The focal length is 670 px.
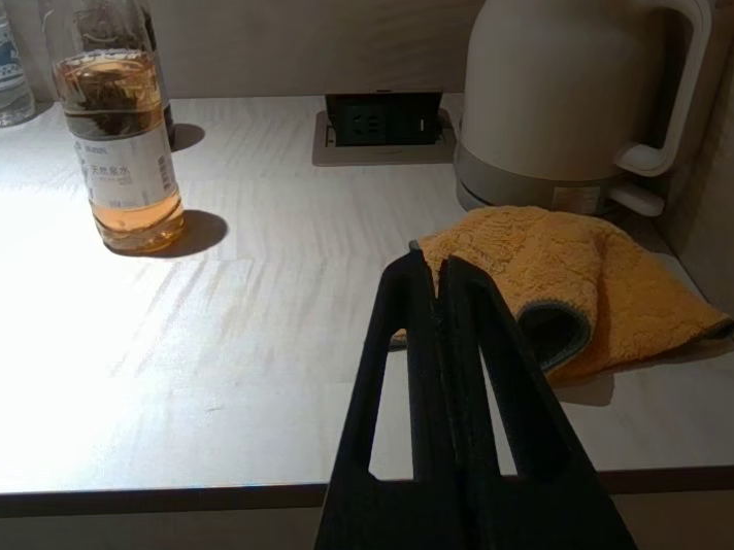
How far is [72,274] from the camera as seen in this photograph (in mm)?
477

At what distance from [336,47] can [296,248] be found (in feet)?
1.033

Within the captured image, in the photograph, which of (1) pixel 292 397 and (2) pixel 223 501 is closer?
(2) pixel 223 501

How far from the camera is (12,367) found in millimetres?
399

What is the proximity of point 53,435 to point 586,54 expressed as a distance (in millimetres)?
385

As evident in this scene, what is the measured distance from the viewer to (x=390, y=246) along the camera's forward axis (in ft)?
1.634

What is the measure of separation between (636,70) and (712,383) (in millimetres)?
205

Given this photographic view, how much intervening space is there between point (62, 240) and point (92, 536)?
25.5 cm

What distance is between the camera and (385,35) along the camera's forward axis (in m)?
0.713

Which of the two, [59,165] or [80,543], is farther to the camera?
[59,165]

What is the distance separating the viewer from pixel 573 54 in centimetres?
42.7

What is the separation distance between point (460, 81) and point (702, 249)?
38.3cm

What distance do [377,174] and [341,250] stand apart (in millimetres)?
125

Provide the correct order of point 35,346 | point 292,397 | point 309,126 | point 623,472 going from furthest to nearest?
1. point 309,126
2. point 35,346
3. point 292,397
4. point 623,472

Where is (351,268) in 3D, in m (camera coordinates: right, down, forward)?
(-0.010, -0.005, 0.476)

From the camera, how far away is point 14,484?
326 millimetres

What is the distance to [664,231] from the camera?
48.7 centimetres

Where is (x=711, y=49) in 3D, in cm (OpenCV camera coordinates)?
(20.0, -13.0, 38.5)

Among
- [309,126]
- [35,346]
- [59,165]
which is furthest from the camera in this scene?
[309,126]

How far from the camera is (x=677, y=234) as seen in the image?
470 mm

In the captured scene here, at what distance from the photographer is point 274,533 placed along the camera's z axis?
33.6 cm

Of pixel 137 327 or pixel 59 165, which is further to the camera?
pixel 59 165

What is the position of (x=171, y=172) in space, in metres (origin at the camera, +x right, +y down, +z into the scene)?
(-0.139, -0.073, 0.487)
